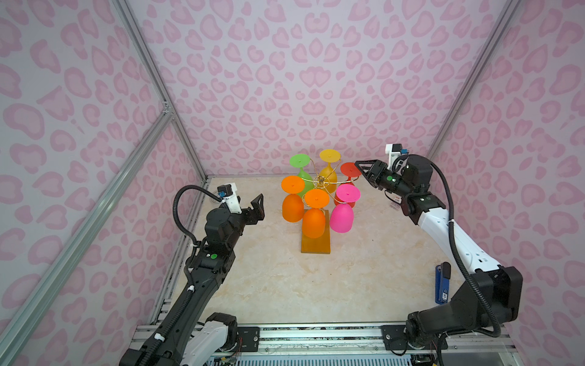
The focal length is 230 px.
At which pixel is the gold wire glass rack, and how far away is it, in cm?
(309, 245), 94.7 cm
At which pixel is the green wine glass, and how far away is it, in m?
(301, 160), 0.823 m
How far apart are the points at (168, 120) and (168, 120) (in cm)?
0.4
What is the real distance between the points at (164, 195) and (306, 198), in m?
0.63
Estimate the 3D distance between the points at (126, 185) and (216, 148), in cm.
49.9
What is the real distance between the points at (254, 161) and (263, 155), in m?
0.06
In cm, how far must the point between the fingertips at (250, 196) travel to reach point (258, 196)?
6.0
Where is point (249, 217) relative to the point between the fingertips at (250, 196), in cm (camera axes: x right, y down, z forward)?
1.6, 6.1, -8.7
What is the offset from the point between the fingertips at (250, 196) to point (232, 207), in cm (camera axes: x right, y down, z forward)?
-3.0, 3.2, -10.5
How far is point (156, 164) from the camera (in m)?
0.89
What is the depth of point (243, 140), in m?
1.10
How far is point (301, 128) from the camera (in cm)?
105.6
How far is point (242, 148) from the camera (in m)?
1.13
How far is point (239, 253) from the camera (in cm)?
95.3
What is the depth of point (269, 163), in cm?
120.6
